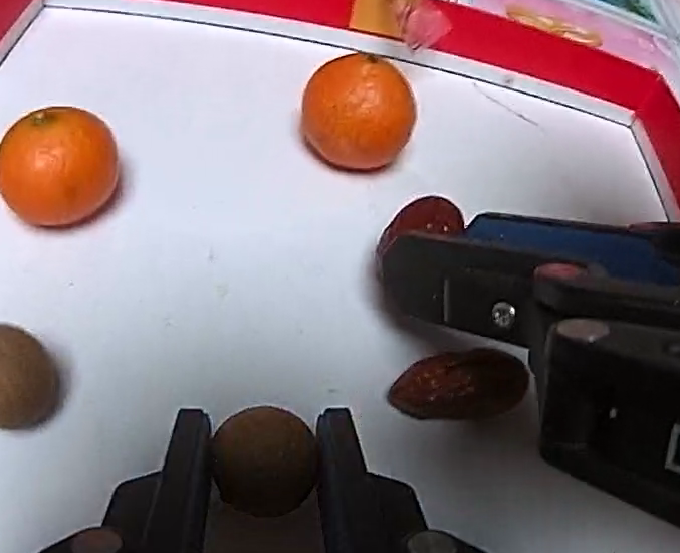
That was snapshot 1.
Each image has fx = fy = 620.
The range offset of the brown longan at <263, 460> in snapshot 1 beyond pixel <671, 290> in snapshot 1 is 0.9 inches.
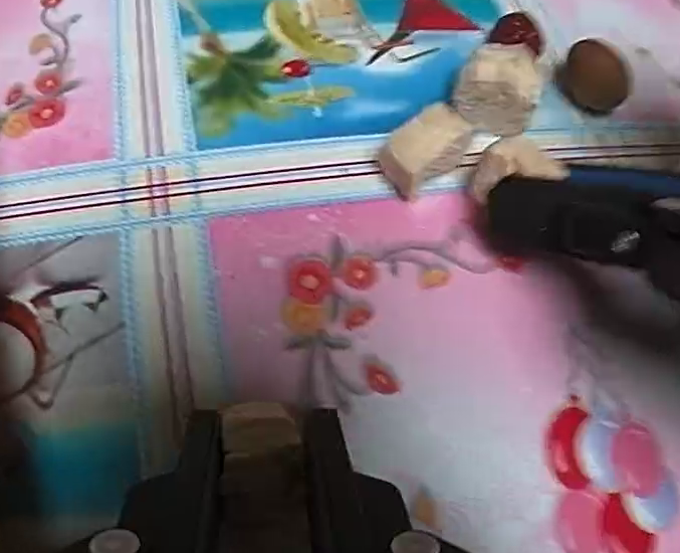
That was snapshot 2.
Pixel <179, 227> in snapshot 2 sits 6.0 inches from the camera.
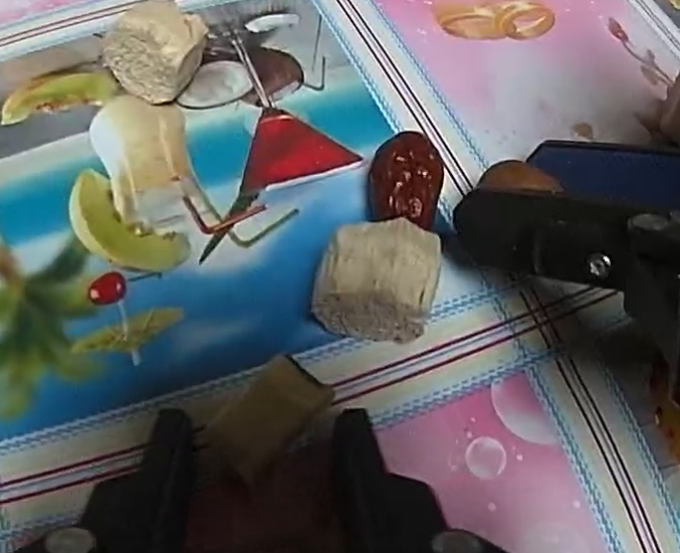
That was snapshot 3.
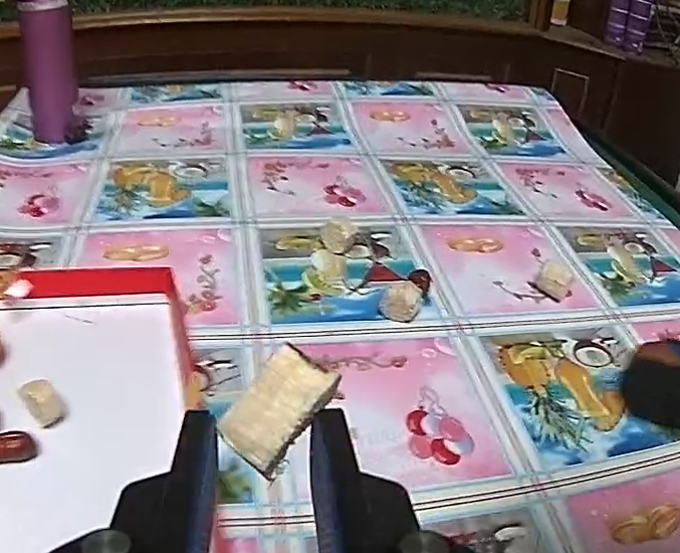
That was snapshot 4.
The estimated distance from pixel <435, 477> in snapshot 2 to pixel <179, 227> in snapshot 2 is 3.4 inches.
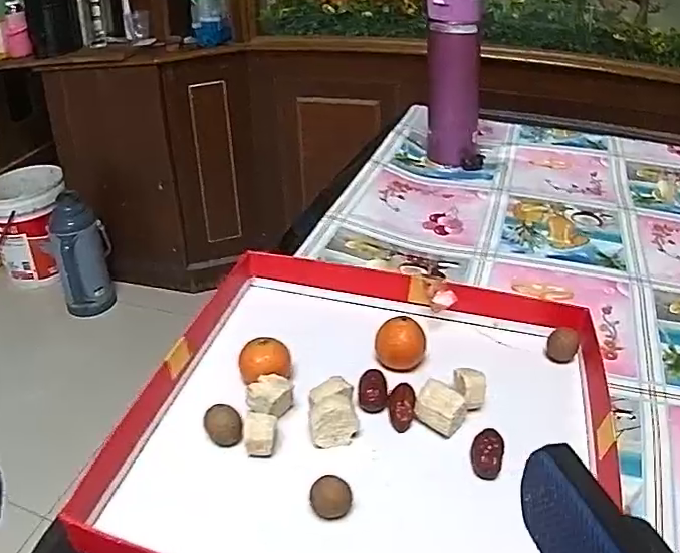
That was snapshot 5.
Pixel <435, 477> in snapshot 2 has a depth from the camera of 5.2 inches.
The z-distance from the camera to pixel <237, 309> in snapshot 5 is 17.4 inches.
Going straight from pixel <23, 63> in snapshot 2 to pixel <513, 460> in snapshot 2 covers 7.2 inches.
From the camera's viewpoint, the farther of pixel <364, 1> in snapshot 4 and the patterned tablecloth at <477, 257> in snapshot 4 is pixel <364, 1> in snapshot 4.
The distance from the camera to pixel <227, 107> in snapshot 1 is 7.5 inches.
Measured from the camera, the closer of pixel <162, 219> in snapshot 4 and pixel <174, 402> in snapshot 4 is pixel <174, 402> in snapshot 4.
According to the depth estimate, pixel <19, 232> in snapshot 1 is 5.8 inches from the camera.
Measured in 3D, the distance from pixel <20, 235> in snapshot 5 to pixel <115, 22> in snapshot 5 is 29.1 inches.
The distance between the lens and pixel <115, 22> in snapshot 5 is 66.6 inches.
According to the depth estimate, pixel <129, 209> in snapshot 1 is 6.2 inches from the camera.
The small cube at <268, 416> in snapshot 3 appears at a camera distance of 4.3 inches.
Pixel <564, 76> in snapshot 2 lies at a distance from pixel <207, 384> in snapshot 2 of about 6.1 inches.
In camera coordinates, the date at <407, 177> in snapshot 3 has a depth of 5.9 inches.
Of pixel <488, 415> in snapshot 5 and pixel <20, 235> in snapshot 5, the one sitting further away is pixel <20, 235> in snapshot 5.
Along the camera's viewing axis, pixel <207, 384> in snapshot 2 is 5.3 inches out.
